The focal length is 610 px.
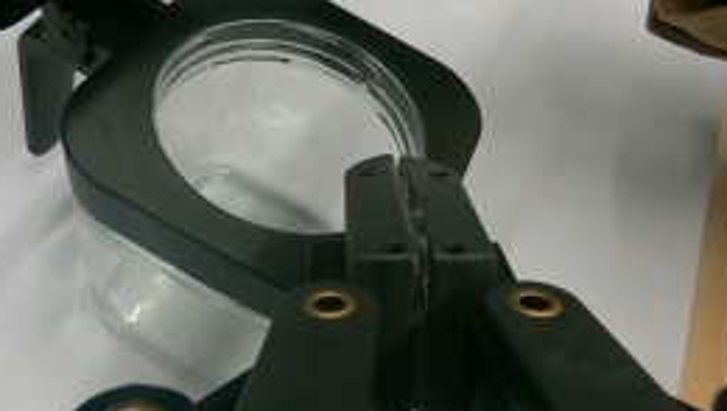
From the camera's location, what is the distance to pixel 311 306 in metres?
0.076

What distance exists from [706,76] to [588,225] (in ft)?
0.512

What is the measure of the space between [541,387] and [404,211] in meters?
0.040

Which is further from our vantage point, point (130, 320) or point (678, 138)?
point (678, 138)

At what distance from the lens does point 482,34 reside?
300mm

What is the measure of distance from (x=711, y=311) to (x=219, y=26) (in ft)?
0.731

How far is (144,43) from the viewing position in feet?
0.409

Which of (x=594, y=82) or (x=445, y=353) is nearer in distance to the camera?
(x=445, y=353)

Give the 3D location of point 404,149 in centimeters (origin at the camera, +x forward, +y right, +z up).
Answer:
(14.5, 0.9, 1.3)

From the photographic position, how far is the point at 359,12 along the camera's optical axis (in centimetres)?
28.2

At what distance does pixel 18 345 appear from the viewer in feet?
0.529

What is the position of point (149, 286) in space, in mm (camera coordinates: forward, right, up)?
(176, -63, -24)

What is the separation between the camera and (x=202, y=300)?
182 mm

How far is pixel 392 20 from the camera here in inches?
11.24

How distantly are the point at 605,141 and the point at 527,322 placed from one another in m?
0.236

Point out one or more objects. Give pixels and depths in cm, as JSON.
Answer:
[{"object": "square black collar", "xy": [124, 149], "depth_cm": 10.9}]

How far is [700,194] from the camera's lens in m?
0.284

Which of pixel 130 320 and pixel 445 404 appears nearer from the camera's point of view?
pixel 445 404
